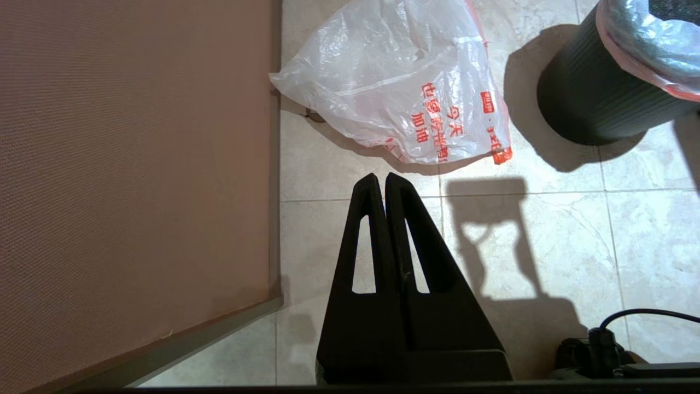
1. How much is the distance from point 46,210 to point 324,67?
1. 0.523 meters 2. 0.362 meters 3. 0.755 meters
1. 0.523 meters
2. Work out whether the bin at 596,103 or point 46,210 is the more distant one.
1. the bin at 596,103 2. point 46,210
1. the bin at 596,103
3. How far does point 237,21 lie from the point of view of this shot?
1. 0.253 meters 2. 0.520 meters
2. 0.520 meters
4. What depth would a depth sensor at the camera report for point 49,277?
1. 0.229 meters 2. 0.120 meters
1. 0.229 meters
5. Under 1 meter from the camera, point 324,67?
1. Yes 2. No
1. Yes
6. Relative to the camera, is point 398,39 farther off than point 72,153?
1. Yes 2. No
1. Yes
